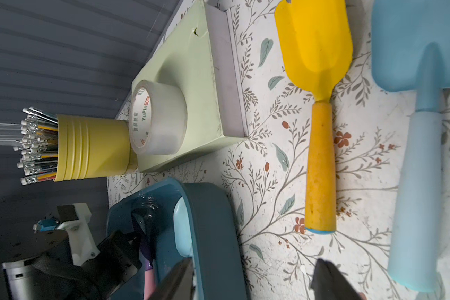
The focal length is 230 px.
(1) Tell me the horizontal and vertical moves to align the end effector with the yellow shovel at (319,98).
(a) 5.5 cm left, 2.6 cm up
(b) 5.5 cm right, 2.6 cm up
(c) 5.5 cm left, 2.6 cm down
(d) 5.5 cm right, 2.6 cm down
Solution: (b)
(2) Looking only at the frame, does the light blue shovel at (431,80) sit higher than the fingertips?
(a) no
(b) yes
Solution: (b)
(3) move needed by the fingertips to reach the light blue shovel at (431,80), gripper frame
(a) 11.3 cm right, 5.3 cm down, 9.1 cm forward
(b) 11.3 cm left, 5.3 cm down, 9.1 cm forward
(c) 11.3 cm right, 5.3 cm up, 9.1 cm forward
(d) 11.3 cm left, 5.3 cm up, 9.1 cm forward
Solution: (c)
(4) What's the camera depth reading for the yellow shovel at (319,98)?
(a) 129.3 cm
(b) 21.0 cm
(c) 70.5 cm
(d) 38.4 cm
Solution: (b)
